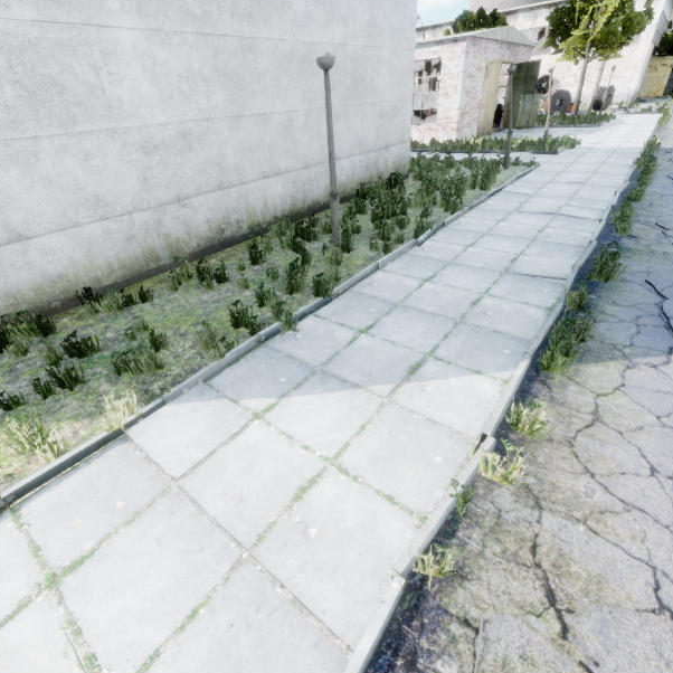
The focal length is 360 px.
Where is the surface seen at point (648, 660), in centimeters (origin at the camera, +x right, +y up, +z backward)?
(177, -184, -203)

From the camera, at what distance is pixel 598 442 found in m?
3.32

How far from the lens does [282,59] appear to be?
26.9 feet

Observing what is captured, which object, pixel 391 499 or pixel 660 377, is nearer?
pixel 391 499

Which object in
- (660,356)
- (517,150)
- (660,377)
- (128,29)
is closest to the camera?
(660,377)

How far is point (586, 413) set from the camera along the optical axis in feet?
11.9

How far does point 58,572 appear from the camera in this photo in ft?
8.57

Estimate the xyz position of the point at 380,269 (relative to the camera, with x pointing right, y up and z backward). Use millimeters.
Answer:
(845, 1272, -6912)

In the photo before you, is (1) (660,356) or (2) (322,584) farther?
(1) (660,356)

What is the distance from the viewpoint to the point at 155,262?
727cm

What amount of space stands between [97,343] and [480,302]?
5.69 metres

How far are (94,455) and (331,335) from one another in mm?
3056

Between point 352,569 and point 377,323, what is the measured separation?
11.0 ft

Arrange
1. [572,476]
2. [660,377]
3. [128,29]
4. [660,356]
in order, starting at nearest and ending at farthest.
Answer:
[572,476]
[660,377]
[660,356]
[128,29]

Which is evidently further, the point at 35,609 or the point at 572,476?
the point at 572,476

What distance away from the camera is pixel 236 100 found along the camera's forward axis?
763 cm

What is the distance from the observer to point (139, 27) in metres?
5.93

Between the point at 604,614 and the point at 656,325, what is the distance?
164 inches

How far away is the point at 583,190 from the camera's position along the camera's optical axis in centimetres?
1093

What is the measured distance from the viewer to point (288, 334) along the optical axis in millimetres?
5172

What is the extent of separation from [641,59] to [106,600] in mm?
57710

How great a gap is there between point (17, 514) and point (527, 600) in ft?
13.3

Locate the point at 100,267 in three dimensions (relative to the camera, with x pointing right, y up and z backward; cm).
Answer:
(-432, 125, -649)
